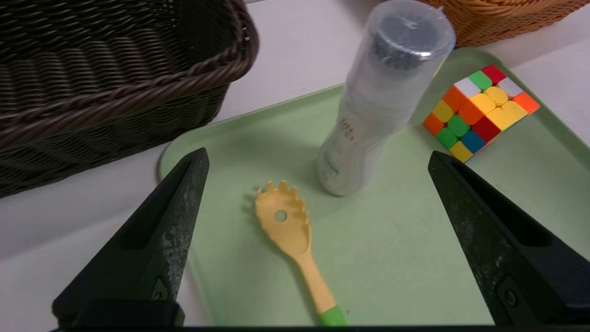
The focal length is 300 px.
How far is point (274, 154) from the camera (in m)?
0.266
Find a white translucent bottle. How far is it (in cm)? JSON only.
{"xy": [406, 46], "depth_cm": 12.1}
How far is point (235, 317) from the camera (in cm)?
20.2
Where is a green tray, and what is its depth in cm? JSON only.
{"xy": [388, 254], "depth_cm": 23.4}
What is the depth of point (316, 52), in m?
0.337
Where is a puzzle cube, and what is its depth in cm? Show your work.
Location: (484, 104)
Edge pixels: (457, 81), (498, 137)
Apparent size = sqrt((498 - 457)^2 + (137 - 81)^2) = 69 px
True size: about 5.7 cm
Depth = focal length * true size / apparent size = 300 * 5.7 / 69 = 24.8 cm
